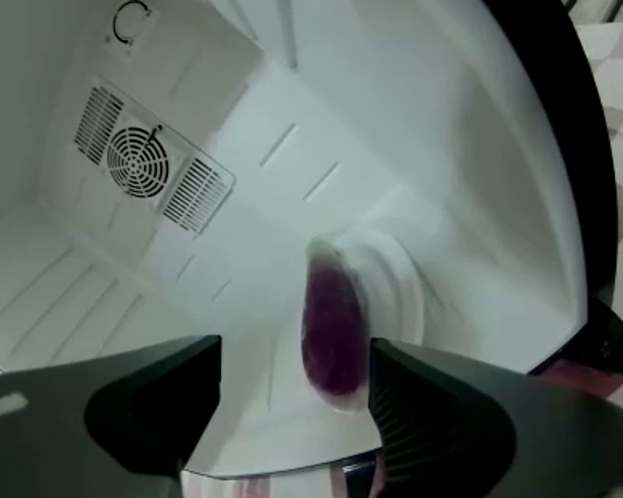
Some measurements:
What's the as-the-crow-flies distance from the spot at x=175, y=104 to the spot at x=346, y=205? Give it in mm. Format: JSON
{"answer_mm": 216}
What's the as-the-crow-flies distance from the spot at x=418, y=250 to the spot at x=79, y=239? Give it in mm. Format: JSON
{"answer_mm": 437}
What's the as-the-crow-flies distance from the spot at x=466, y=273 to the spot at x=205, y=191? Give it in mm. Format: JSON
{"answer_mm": 261}
